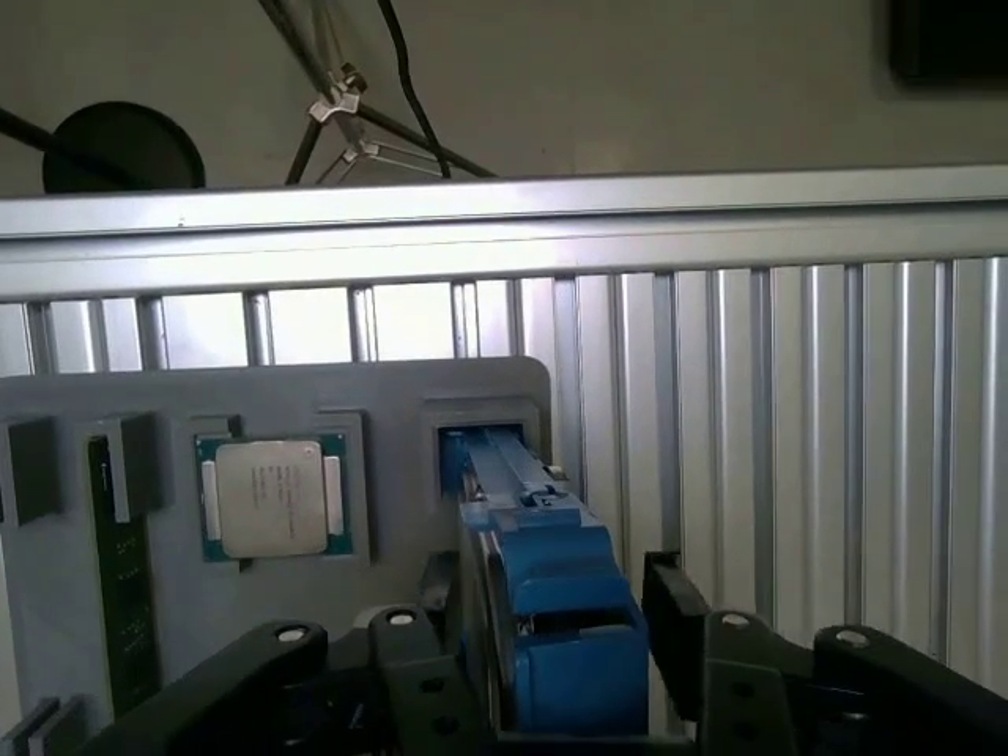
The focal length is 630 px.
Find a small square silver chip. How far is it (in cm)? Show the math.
Pixel: (271, 481)
Edges: (267, 442), (275, 557)
Apparent span = sqrt((275 - 267)**2 + (557 - 442)**2) = 115 px
Real span ~ 4.3 cm
Depth = focal length * real span / apparent span = 630 * 4.3 / 115 = 23.6 cm
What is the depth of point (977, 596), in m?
0.274
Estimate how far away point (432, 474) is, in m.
0.237
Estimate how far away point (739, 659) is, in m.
0.097
